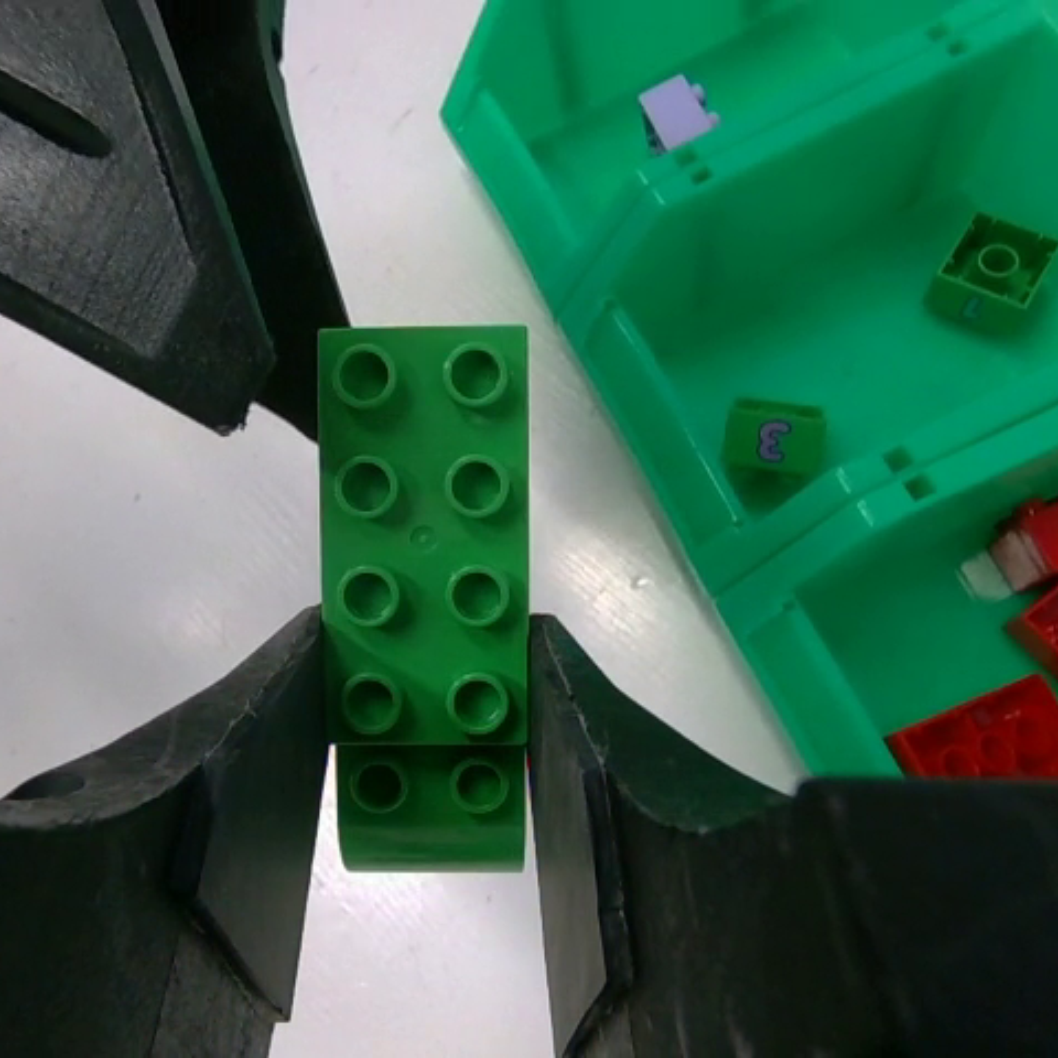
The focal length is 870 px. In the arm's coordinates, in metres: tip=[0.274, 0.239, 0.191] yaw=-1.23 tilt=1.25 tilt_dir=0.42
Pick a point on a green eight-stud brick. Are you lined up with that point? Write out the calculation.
Green eight-stud brick: pixel (424, 563)
Spot straight below the gripper: (429, 631)
Offset right in the picture ≈ 0.004 m
Offset up in the picture ≈ 0.006 m
Picture right, in the arm's axes = (cos(yaw), sin(yaw)) = (cos(-1.23), sin(-1.23)) = (0.334, -0.942)
Picture up, in the arm's axes = (-sin(yaw), cos(yaw)) = (0.942, 0.334)
Move = offset right × picture right + offset up × picture up = 0.004 × (0.334, -0.942) + 0.006 × (0.942, 0.334) = (0.007, -0.002) m
Target = tip + move = (0.274, 0.239) + (0.007, -0.002) = (0.281, 0.237) m
Length of the move = √(0.007² + (-0.002)²) = 0.007 m
Lined up (within 0.02 m)? 0.007 < 0.02, so yes
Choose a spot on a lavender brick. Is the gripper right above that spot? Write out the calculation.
Lavender brick: pixel (679, 106)
Spot straight below the gripper: (429, 631)
Offset right in the picture ≈ 0.061 m
Offset up in the picture ≈ 0.237 m
Picture right, in the arm's axes = (cos(yaw), sin(yaw)) = (cos(-1.23), sin(-1.23)) = (0.334, -0.942)
Picture up, in the arm's axes = (-sin(yaw), cos(yaw)) = (0.942, 0.334)
Move = offset right × picture right + offset up × picture up = 0.061 × (0.334, -0.942) + 0.237 × (0.942, 0.334) = (0.244, 0.022) m
Target = tip + move = (0.274, 0.239) + (0.244, 0.022) = (0.518, 0.261) m
Length of the move = √(0.244² + 0.022²) = 0.245 m
Lined up (within 0.02 m)? 0.245 ≥ 0.02, so no
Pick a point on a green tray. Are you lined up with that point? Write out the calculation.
Green tray: pixel (664, 265)
Spot straight below the gripper: (429, 631)
Offset right in the picture ≈ 0.048 m
Offset up in the picture ≈ 0.155 m
Picture right, in the arm's axes = (cos(yaw), sin(yaw)) = (cos(-1.23), sin(-1.23)) = (0.334, -0.942)
Picture up, in the arm's axes = (-sin(yaw), cos(yaw)) = (0.942, 0.334)
Move = offset right × picture right + offset up × picture up = 0.048 × (0.334, -0.942) + 0.155 × (0.942, 0.334) = (0.162, 0.007) m
Target = tip + move = (0.274, 0.239) + (0.162, 0.007) = (0.436, 0.246) m
Length of the move = √(0.162² + 0.007²) = 0.162 m
Lined up (within 0.02 m)? 0.162 ≥ 0.02, so no
